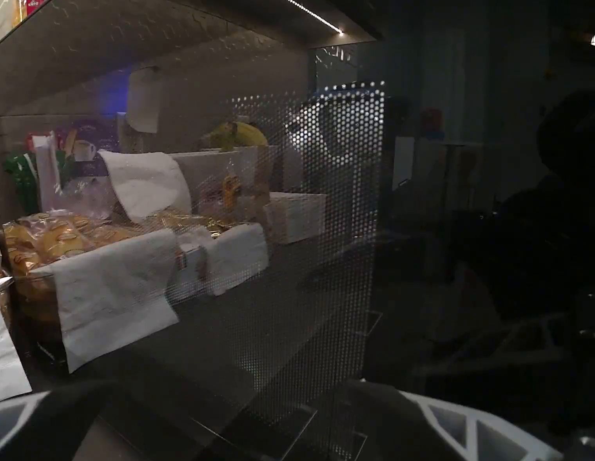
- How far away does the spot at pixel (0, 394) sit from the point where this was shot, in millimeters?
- About 275 millimeters
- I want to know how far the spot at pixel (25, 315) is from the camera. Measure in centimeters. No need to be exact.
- About 34 centimeters
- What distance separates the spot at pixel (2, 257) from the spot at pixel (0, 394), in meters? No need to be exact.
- About 0.17 meters
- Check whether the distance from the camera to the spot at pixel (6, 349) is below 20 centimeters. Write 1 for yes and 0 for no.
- 0
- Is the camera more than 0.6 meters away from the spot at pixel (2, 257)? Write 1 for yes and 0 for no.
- 0
